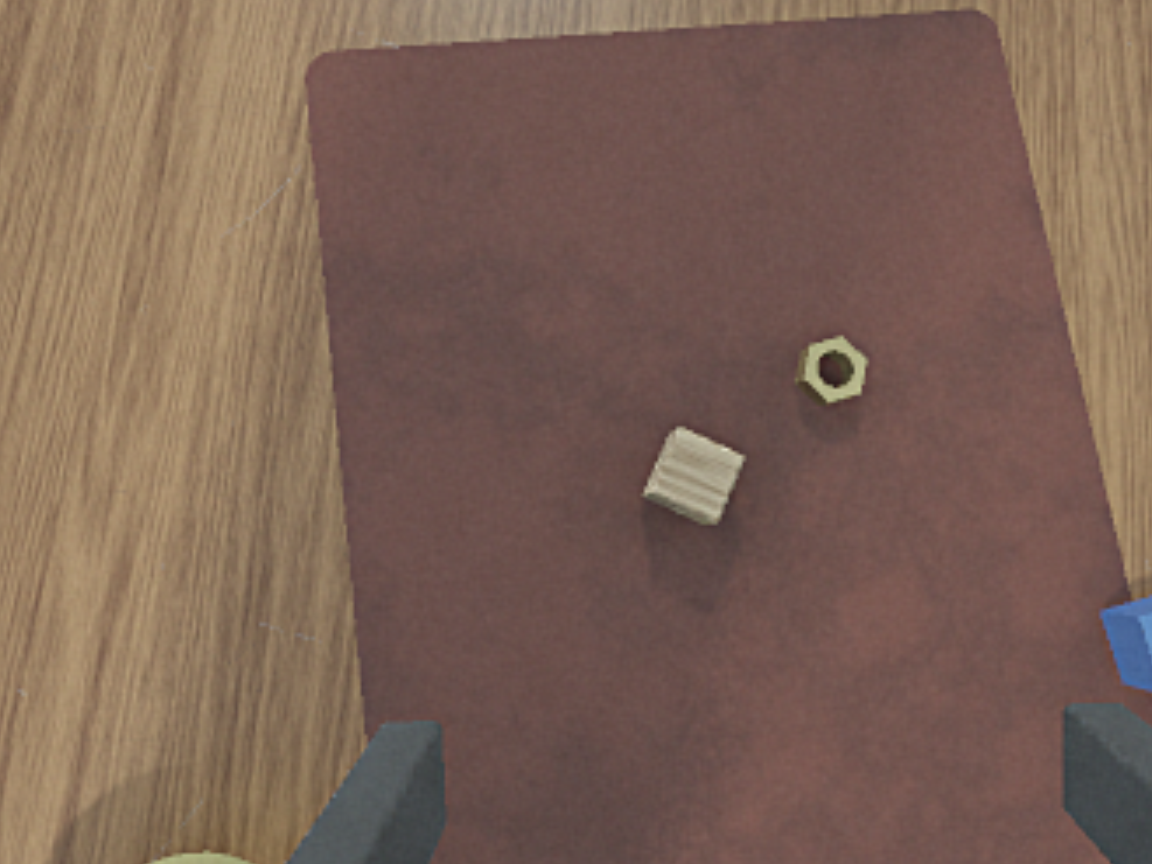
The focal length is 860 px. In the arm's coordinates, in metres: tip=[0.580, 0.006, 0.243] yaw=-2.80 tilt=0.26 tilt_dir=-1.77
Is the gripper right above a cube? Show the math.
Cube: pixel (695, 477)
Where the gripper would land: (595, 597)
Gap right in the picture: about 0.038 m
Gap up in the picture: about 0.046 m
Picture right, in the arm's axes = (cos(yaw), sin(yaw)) = (cos(-2.80), sin(-2.80)) = (-0.942, -0.335)
Picture up, in the arm's axes = (-sin(yaw), cos(yaw)) = (0.335, -0.942)
Move = gap right * picture right + gap up * picture up = 0.038 * (-0.942, -0.335) + 0.046 * (0.335, -0.942) = (-0.020, -0.056) m
Target = tip + move = (0.580, 0.006) + (-0.020, -0.056) = (0.560, -0.050) m
Length of the move = sqrt((-0.020)^2 + (-0.056)^2) = 0.059 m
Lined up (within 0.02 m)? 0.059 >= 0.02, so no
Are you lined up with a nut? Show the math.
Nut: pixel (842, 358)
Where the gripper would land: (595, 597)
Gap right in the picture: about 0.109 m
Gap up in the picture: about 0.098 m
Picture right, in the arm's axes = (cos(yaw), sin(yaw)) = (cos(-2.80), sin(-2.80)) = (-0.942, -0.335)
Picture up, in the arm's axes = (-sin(yaw), cos(yaw)) = (0.335, -0.942)
Move = gap right * picture right + gap up * picture up = 0.109 * (-0.942, -0.335) + 0.098 * (0.335, -0.942) = (-0.070, -0.129) m
Target = tip + move = (0.580, 0.006) + (-0.070, -0.129) = (0.510, -0.123) m
Length of the move = sqrt((-0.070)^2 + (-0.129)^2) = 0.147 m
Lined up (within 0.02 m)? 0.147 >= 0.02, so no
